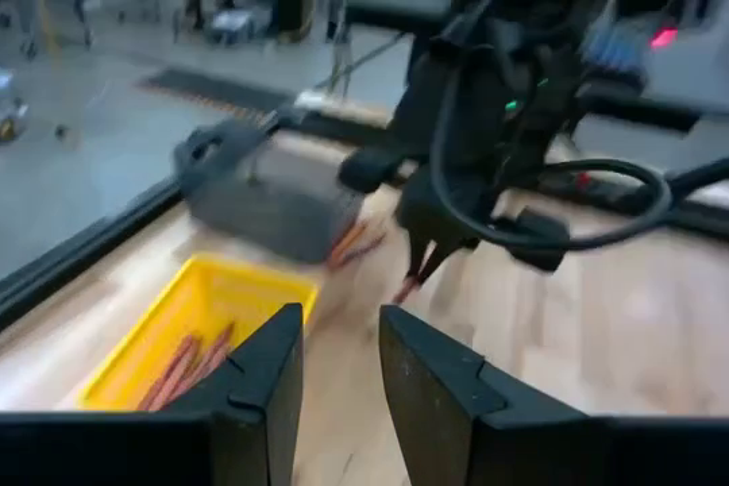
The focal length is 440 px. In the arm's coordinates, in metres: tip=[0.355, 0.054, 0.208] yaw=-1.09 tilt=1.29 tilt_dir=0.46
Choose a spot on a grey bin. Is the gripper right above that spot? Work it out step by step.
Grey bin: pixel (265, 193)
Going straight down, the gripper lands: below the image
Offset right in the image ≈ -0.039 m
Offset up in the image ≈ 0.291 m
Image right, in the arm's axes = (cos(yaw), sin(yaw)) = (cos(-1.09), sin(-1.09)) = (0.462, -0.887)
Image up, in the arm's axes = (-sin(yaw), cos(yaw)) = (0.887, 0.462)
Move = offset right × image right + offset up × image up = -0.039 × (0.462, -0.887) + 0.291 × (0.887, 0.462) = (0.240, 0.169) m
Target = tip + move = (0.355, 0.054) + (0.240, 0.169) = (0.595, 0.223) m
Length of the move = √(0.240² + 0.169²) = 0.294 m
Lined up (within 0.02 m)? 0.294 ≥ 0.02, so no
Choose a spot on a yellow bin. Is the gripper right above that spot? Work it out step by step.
Yellow bin: pixel (223, 292)
Going straight down, the gripper lands: below the image
Offset right in the image ≈ -0.068 m
Offset up in the image ≈ 0.203 m
Image right, in the arm's axes = (cos(yaw), sin(yaw)) = (cos(-1.09), sin(-1.09)) = (0.462, -0.887)
Image up, in the arm's axes = (-sin(yaw), cos(yaw)) = (0.887, 0.462)
Move = offset right × image right + offset up × image up = -0.068 × (0.462, -0.887) + 0.203 × (0.887, 0.462) = (0.149, 0.154) m
Target = tip + move = (0.355, 0.054) + (0.149, 0.154) = (0.504, 0.208) m
Length of the move = √(0.149² + 0.154²) = 0.214 m
Lined up (within 0.02 m)? 0.214 ≥ 0.02, so no
